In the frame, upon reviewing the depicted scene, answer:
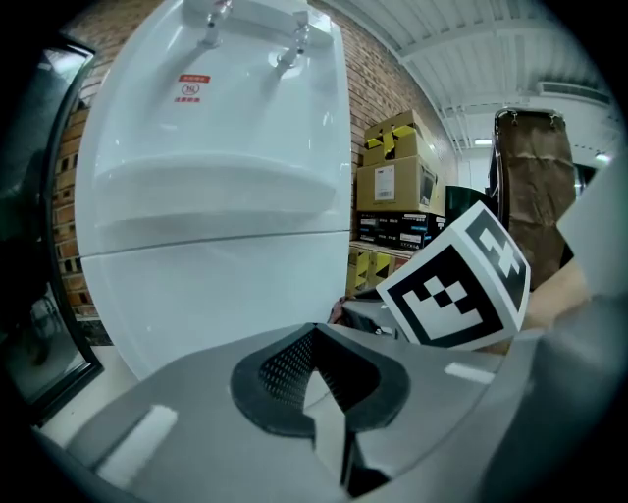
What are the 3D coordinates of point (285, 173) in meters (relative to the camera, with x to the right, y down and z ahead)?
(-0.023, -0.061, 0.109)

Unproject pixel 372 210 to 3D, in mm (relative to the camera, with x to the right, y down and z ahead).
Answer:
(284, -189, 675)

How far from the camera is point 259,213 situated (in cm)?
12.1

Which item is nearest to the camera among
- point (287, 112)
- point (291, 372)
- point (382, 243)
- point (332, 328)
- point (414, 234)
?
point (291, 372)

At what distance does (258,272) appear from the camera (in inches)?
5.20

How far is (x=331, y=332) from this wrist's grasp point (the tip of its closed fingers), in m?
0.019

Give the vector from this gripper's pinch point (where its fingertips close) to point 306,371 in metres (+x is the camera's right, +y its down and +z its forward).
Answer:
(-0.013, 0.029, -0.026)

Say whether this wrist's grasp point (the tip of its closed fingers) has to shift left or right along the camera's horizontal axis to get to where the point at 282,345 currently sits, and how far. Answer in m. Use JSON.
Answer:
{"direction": "left", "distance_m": 0.025}

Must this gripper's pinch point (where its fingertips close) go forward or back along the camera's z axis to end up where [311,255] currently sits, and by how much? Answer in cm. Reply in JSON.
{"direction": "forward", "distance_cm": 5.6}

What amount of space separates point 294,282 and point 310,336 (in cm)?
7.1

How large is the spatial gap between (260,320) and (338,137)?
239 mm

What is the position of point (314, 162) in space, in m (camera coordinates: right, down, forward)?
(0.001, -0.113, 0.176)

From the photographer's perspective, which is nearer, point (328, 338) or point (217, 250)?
point (328, 338)

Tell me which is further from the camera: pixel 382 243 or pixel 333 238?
pixel 382 243

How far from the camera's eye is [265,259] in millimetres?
134

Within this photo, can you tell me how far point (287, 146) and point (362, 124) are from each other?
0.894 meters

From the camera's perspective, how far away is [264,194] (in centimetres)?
11.4

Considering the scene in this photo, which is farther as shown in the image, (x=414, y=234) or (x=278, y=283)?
(x=414, y=234)

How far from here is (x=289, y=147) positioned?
0.511 feet

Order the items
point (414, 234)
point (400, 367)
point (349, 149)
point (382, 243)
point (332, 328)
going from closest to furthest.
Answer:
point (400, 367) < point (332, 328) < point (349, 149) < point (414, 234) < point (382, 243)

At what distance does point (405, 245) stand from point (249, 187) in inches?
25.18

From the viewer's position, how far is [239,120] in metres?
0.118

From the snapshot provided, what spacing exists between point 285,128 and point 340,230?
145 millimetres

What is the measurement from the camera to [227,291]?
0.117 meters

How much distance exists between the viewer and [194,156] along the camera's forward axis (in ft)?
0.208

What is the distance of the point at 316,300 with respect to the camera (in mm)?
183

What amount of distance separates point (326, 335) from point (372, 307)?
7.8 cm
